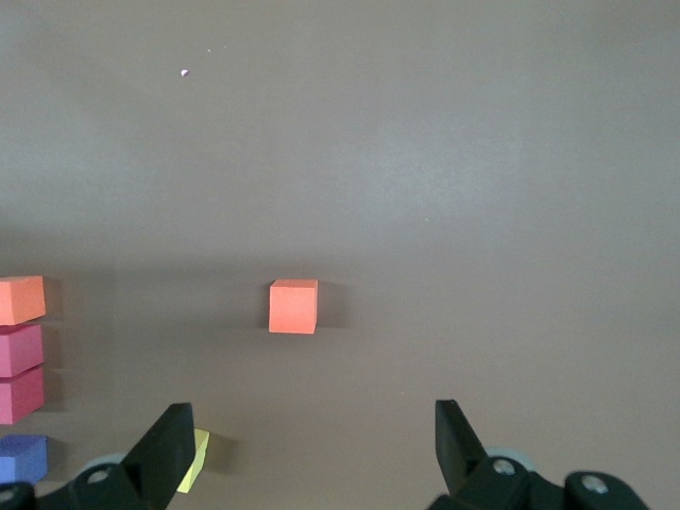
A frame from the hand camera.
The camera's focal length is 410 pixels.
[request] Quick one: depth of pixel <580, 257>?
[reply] Its depth is about 58.0 centimetres.
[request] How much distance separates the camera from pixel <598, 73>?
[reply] Maybe 55.2 centimetres.
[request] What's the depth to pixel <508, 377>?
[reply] Somewhere near 60.2 centimetres.
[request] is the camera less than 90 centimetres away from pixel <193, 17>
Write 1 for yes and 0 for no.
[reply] 1
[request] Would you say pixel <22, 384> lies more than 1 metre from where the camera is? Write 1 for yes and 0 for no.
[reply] 0
